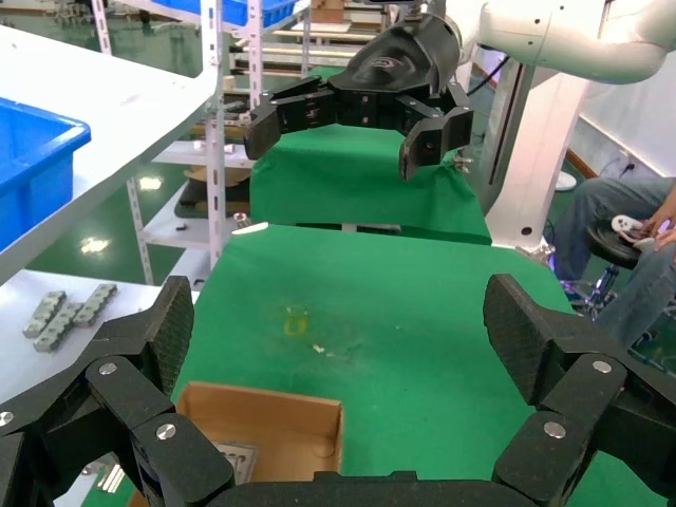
depth of the surface at <222, 380> = 0.574 meters
the surface at <220, 226>/the surface at <157, 252> closer to camera = The surface at <220, 226>
the surface at <645, 94> distance to camera = 2.837 meters
